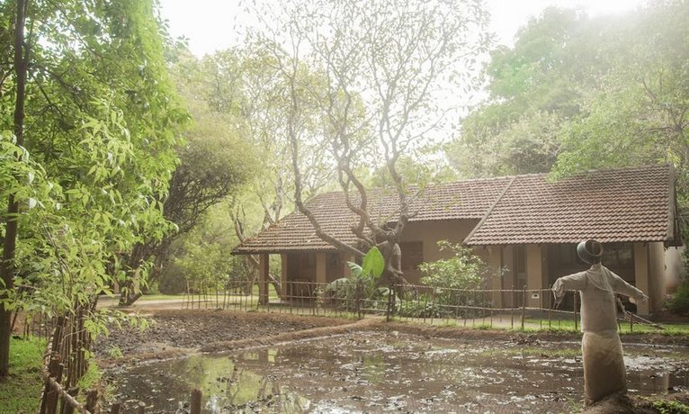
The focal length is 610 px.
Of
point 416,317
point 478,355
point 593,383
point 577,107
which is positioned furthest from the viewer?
point 577,107

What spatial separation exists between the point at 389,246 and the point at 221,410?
503 inches

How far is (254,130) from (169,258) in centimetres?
855

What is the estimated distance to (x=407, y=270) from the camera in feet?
73.4

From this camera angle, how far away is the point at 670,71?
17.9 m

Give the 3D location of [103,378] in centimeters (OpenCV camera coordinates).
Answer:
(-391, 279, 991)

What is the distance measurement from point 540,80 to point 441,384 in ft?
95.1

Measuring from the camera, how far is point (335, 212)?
24.6 metres

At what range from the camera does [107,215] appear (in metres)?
6.11

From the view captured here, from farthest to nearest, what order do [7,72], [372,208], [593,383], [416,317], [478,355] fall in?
[372,208] → [416,317] → [478,355] → [7,72] → [593,383]

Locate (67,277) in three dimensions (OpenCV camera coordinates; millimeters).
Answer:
(-2824, 721, 6219)

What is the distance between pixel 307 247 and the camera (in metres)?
22.2

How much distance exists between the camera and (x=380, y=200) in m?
24.3

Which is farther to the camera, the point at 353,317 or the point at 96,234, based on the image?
the point at 353,317

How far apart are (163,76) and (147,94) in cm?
54

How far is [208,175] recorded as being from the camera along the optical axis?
880 inches

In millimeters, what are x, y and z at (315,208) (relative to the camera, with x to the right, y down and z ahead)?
(-1235, 57, 25734)

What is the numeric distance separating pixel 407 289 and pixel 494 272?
279 cm

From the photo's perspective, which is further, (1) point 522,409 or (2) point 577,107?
(2) point 577,107

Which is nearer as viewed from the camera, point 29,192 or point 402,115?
point 29,192

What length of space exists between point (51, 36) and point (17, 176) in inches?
145

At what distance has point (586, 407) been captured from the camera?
7.01 metres

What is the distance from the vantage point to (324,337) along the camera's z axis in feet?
50.5
